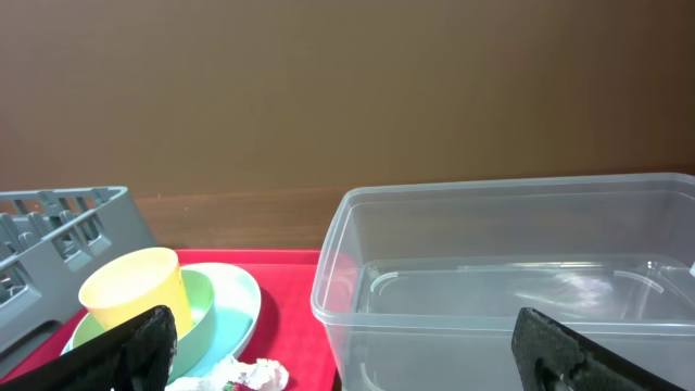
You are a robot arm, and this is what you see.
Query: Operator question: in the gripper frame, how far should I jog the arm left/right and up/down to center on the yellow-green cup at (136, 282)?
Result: left 17.5 cm, down 11.8 cm
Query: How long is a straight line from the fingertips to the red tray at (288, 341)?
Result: 25.3 cm
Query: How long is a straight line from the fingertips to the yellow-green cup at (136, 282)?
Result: 26.6 cm
